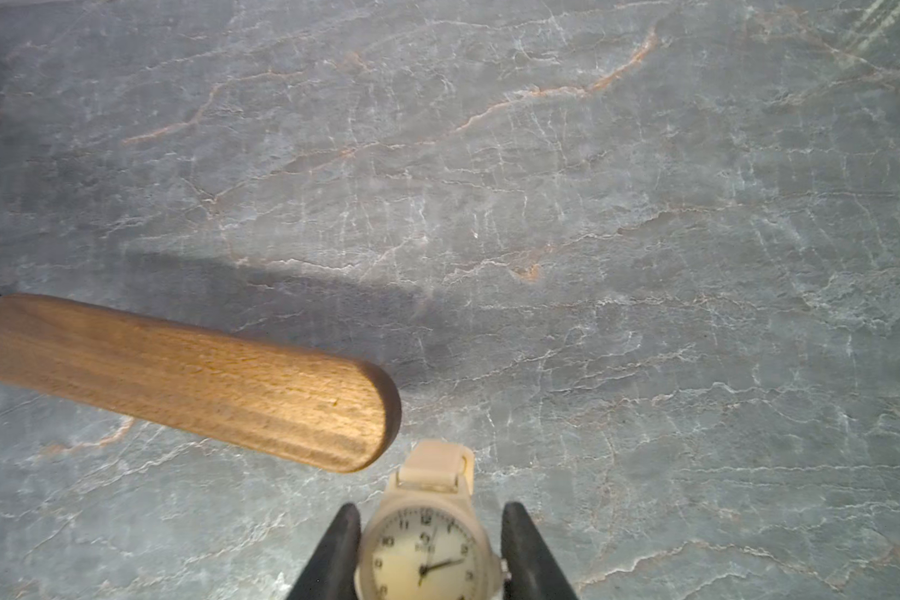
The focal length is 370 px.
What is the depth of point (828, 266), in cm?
23.1
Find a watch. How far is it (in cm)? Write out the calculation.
Location: (429, 561)
Opposite edges: (364, 536), (499, 561)
Span in the image = √((499 − 364)² + (561 − 536)²) = 137 px
True span ≈ 2.8 cm
Depth = focal length × true span / span in the image = 370 × 2.8 / 137 = 7.6 cm
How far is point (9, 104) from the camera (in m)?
0.400
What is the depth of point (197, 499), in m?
0.250
